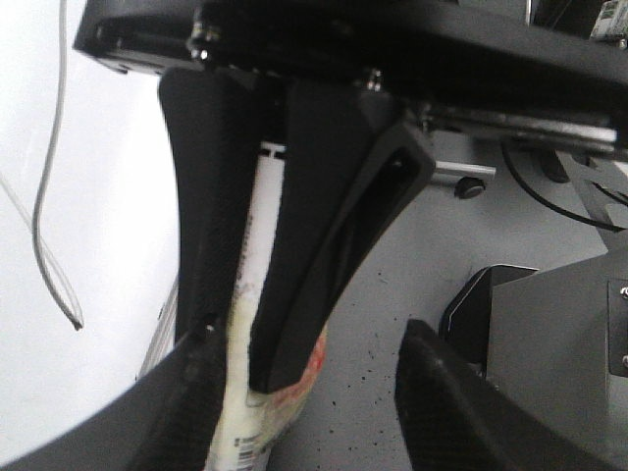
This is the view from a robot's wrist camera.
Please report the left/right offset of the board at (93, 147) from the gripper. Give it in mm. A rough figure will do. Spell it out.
Left: one hundred thirty-four millimetres
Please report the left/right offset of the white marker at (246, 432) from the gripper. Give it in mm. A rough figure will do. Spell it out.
Left: fifteen millimetres
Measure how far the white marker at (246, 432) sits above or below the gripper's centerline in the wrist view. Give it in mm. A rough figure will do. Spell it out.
Down: fourteen millimetres
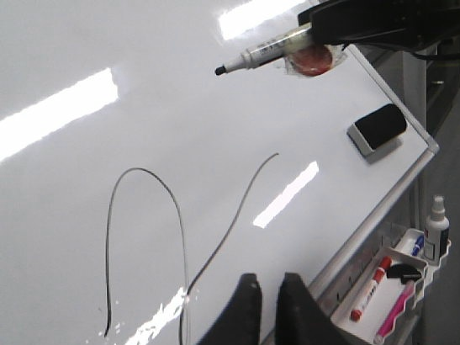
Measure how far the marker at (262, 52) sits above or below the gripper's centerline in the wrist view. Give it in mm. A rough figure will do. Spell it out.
Up: fifty-seven millimetres
